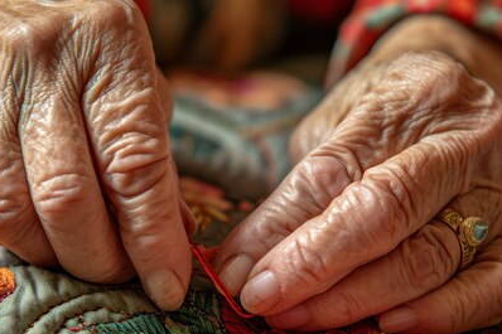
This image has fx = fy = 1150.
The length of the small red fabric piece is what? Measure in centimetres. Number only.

2.6

